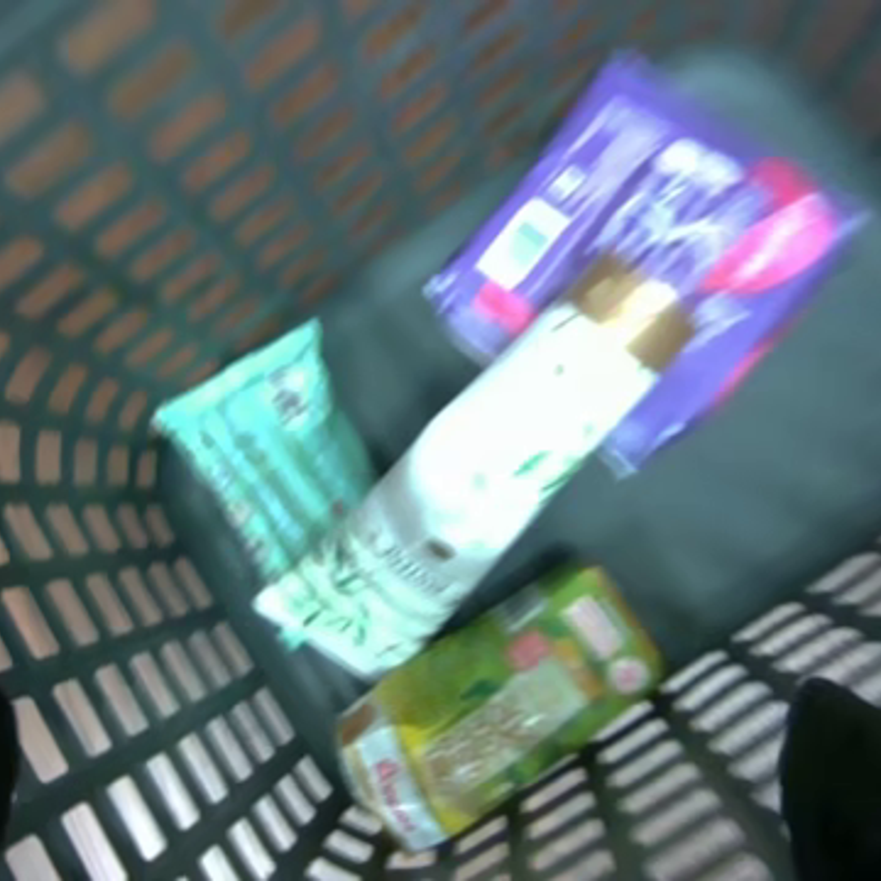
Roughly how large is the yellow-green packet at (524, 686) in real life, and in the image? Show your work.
Real size ≈ 13.3 cm
Opposite edges: (358, 797), (633, 614)
Apparent size = √((633 - 358)² + (797 - 614)²) = 330 px
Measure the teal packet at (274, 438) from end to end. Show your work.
Real size ≈ 8.9 cm
Opposite edges: (230, 364), (330, 530)
Apparent size = √((330 - 230)² + (530 - 364)²) = 194 px
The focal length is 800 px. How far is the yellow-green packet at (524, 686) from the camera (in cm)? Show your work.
Depth = focal length × real size / apparent size = 800 × 13.3 / 330 = 32.2 cm
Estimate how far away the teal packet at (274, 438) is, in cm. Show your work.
Depth = focal length × real size / apparent size = 800 × 8.9 / 194 = 36.7 cm
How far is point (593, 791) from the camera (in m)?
0.287
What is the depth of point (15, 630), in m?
0.250
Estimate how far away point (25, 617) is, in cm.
25.6
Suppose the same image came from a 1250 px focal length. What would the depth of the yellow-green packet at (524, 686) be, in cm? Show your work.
Depth = focal length × real size / apparent size = 1250 × 13.3 / 330 = 50.4 cm
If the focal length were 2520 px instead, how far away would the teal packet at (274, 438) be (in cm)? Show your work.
Depth = focal length × real size / apparent size = 2520 × 8.9 / 194 = 115.6 cm
